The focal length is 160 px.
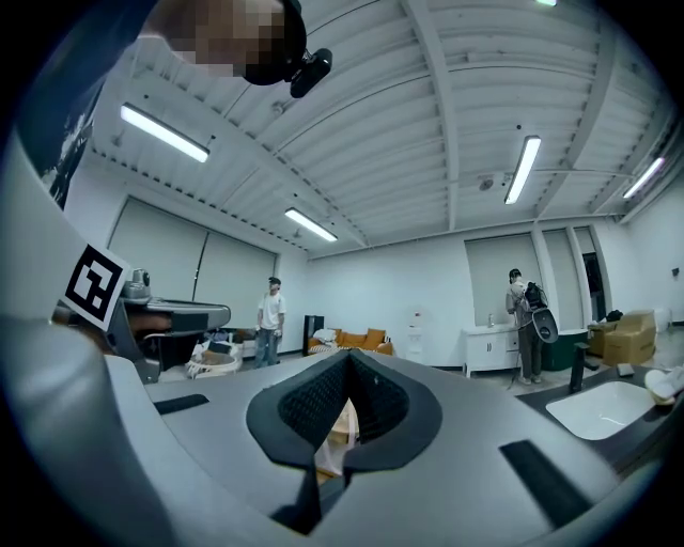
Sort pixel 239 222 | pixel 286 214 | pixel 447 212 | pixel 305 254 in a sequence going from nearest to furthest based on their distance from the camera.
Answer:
pixel 286 214 → pixel 447 212 → pixel 239 222 → pixel 305 254

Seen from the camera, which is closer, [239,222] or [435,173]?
[435,173]

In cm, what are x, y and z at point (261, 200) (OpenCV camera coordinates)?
(-149.7, -121.8, 237.9)

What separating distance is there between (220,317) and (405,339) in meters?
3.280

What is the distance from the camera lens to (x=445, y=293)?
109.69 inches

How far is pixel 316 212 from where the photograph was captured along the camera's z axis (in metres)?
2.770

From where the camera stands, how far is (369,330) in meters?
3.285

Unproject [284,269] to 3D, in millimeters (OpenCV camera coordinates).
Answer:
(-1670, -80, 3932)

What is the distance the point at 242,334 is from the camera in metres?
2.893

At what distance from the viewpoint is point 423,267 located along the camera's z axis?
3107mm

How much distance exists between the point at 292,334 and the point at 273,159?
371.0 centimetres

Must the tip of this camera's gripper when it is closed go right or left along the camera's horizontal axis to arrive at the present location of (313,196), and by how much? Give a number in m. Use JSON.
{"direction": "left", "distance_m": 0.535}

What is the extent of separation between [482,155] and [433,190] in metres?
0.848

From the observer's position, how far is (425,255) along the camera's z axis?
3136mm

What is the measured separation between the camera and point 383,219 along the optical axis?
2960mm

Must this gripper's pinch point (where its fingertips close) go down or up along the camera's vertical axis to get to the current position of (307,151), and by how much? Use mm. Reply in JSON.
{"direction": "up", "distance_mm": 1438}

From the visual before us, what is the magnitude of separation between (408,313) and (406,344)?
0.608m

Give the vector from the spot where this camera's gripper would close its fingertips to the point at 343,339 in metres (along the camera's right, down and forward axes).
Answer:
(-0.149, 1.400, 3.287)

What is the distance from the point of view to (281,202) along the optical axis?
2.475 meters

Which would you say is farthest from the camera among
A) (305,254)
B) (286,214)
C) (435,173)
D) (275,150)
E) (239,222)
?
(305,254)

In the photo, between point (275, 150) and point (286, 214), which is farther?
point (286, 214)

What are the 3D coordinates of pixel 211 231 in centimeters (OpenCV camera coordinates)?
(-280.1, -83.6, 260.5)

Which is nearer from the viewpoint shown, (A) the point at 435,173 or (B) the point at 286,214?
(A) the point at 435,173

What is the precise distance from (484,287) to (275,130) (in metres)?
3.891

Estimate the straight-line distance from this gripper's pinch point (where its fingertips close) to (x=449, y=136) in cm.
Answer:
190.0

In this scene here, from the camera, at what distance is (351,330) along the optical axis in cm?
355.2

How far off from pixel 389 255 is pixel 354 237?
2.971ft
